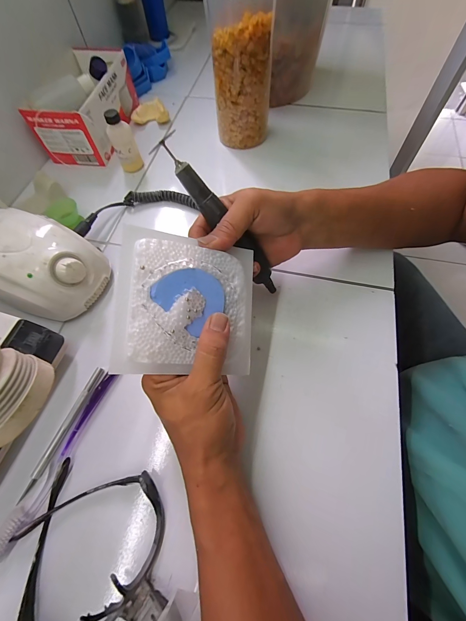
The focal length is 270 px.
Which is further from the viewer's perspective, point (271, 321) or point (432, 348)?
point (432, 348)

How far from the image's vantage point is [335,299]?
0.341 metres

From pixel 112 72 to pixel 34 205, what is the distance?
26.7cm

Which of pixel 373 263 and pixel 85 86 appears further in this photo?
pixel 85 86

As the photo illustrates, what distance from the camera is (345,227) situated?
31.0 centimetres

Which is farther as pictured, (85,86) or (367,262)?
(85,86)

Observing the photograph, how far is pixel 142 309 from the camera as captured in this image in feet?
0.718

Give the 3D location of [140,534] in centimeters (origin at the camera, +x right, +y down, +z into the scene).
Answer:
(-8.3, 20.2, 24.2)

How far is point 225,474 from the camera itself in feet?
0.701

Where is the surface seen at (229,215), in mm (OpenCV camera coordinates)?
(-4, -89, 251)

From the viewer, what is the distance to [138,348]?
0.704 feet

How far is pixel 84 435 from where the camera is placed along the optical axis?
27.6cm

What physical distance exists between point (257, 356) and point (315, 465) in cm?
12.0

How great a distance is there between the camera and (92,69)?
44.4cm

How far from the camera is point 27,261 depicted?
0.293 metres

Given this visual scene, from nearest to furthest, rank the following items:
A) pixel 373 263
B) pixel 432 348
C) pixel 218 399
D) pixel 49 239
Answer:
pixel 218 399, pixel 49 239, pixel 373 263, pixel 432 348

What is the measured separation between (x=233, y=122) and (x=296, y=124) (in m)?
0.156

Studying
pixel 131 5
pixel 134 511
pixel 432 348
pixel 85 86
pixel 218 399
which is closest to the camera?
pixel 218 399

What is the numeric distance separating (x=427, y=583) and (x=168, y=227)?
0.578 meters

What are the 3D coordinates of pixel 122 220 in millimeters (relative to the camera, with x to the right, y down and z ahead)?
(-173, -141, 421)

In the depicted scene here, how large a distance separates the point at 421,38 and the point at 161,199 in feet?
4.730

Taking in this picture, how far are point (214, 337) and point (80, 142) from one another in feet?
1.427

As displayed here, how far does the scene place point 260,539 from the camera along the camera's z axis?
0.685 feet
